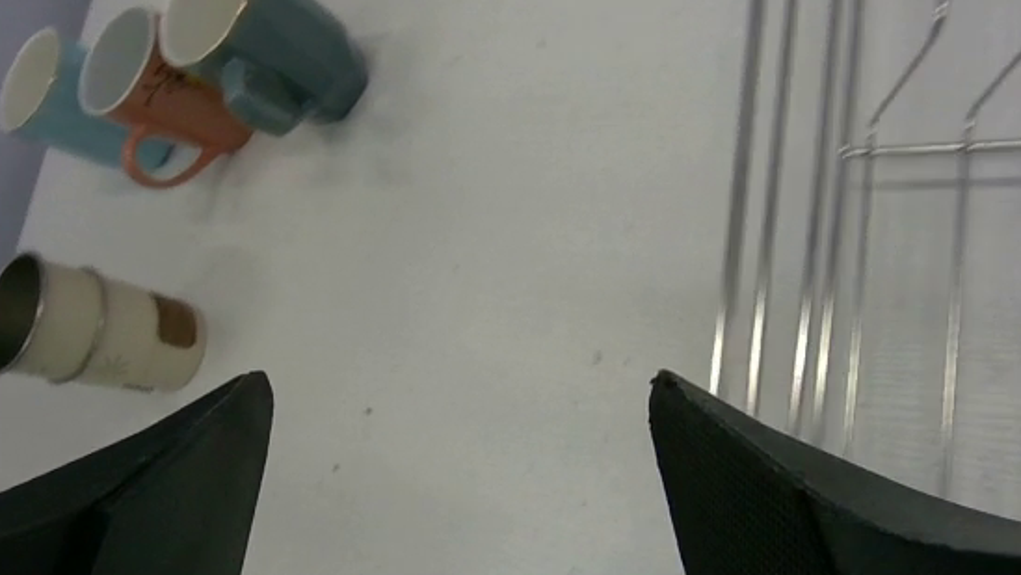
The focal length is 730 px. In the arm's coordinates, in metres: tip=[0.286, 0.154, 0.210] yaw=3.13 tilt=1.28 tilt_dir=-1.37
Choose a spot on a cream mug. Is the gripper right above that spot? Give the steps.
Cream mug: pixel (58, 322)
Spot straight below the gripper: (730, 462)
Gap right in the image ≈ -0.346 m
Gap up in the image ≈ 0.090 m
Image right, in the arm's axes = (cos(yaw), sin(yaw)) = (cos(3.13), sin(3.13)) = (-1.000, 0.012)
Image up, in the arm's axes = (-sin(yaw), cos(yaw)) = (-0.012, -1.000)
Move = gap right × image right + gap up × image up = -0.346 × (-1.000, 0.012) + 0.090 × (-0.012, -1.000) = (0.345, -0.094) m
Target = tip + move = (0.286, 0.154) + (0.345, -0.094) = (0.631, 0.060) m
Length of the move = √(0.345² + (-0.094)²) = 0.358 m
Lined up (within 0.02 m)? 0.358 ≥ 0.02, so no
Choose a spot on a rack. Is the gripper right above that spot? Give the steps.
Rack: pixel (880, 332)
Spot straight below the gripper: (730, 462)
Gap right in the image ≈ 0.064 m
Gap up in the image ≈ 0.047 m
Image right, in the arm's axes = (cos(yaw), sin(yaw)) = (cos(3.13), sin(3.13)) = (-1.000, 0.012)
Image up, in the arm's axes = (-sin(yaw), cos(yaw)) = (-0.012, -1.000)
Move = gap right × image right + gap up × image up = 0.064 × (-1.000, 0.012) + 0.047 × (-0.012, -1.000) = (-0.065, -0.046) m
Target = tip + move = (0.286, 0.154) + (-0.065, -0.046) = (0.221, 0.108) m
Length of the move = √((-0.065)² + (-0.046)²) = 0.080 m
Lined up (within 0.02 m)? 0.080 ≥ 0.02, so no
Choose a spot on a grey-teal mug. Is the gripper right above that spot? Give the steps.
Grey-teal mug: pixel (244, 25)
Spot straight below the gripper: (730, 462)
Gap right in the image ≈ -0.201 m
Gap up in the image ≈ 0.235 m
Image right, in the arm's axes = (cos(yaw), sin(yaw)) = (cos(3.13), sin(3.13)) = (-1.000, 0.012)
Image up, in the arm's axes = (-sin(yaw), cos(yaw)) = (-0.012, -1.000)
Move = gap right × image right + gap up × image up = -0.201 × (-1.000, 0.012) + 0.235 × (-0.012, -1.000) = (0.198, -0.237) m
Target = tip + move = (0.286, 0.154) + (0.198, -0.237) = (0.484, -0.083) m
Length of the move = √(0.198² + (-0.237)²) = 0.309 m
Lined up (within 0.02 m)? 0.309 ≥ 0.02, so no
